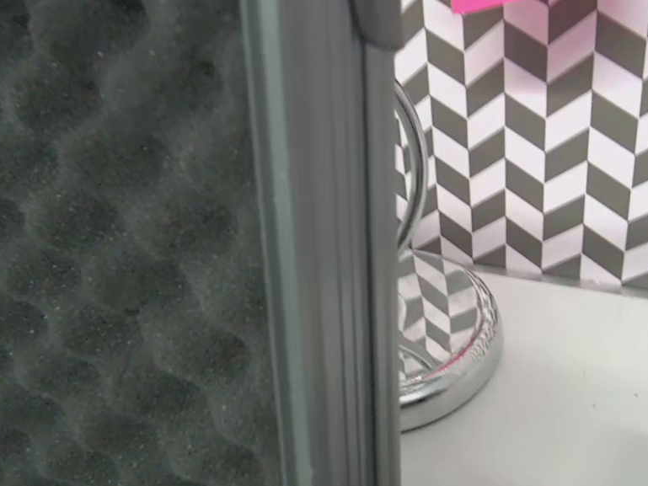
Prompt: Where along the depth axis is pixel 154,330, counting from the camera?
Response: Approx. 11.5 cm

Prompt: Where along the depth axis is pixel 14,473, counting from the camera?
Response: Approx. 14.0 cm

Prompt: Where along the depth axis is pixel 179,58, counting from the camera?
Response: Approx. 9.7 cm

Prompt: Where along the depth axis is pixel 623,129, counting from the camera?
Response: Approx. 34.8 cm

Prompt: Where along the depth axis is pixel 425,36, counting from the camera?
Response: Approx. 37.8 cm

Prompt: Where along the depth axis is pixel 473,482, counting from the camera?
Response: Approx. 26.3 cm

